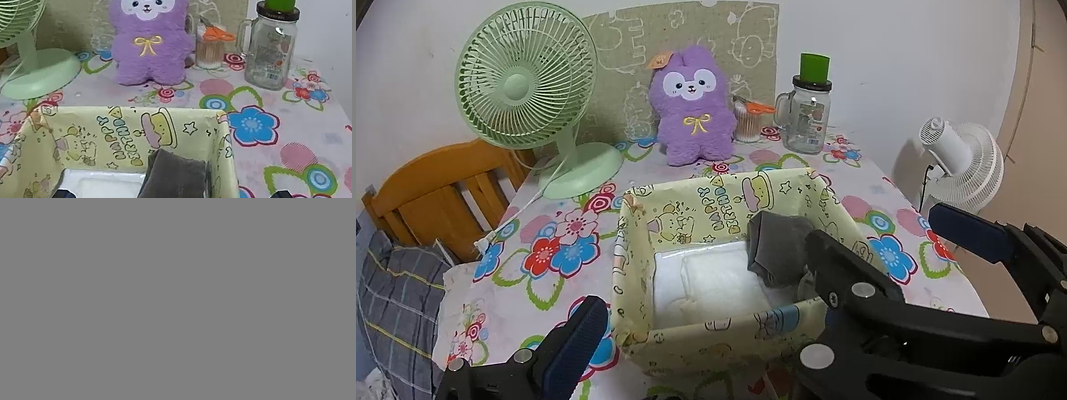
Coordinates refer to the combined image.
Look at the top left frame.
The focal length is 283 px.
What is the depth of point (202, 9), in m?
0.530
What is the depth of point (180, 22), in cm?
45.8
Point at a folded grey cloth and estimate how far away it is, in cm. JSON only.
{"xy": [172, 190], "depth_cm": 24.3}
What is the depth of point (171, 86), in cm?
47.9
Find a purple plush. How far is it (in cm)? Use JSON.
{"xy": [149, 28], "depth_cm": 43.8}
